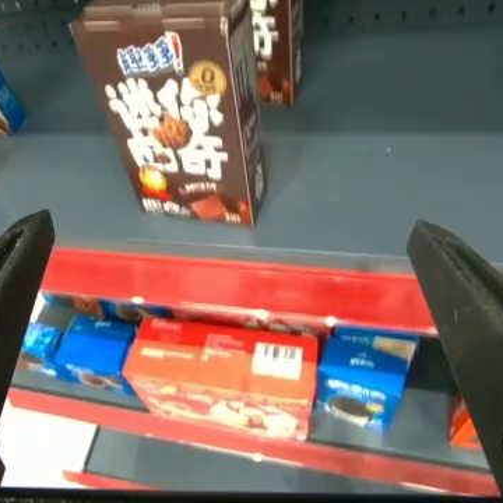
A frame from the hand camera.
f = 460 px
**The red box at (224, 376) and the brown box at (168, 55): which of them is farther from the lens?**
The red box.

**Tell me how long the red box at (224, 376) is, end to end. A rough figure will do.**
24 cm.

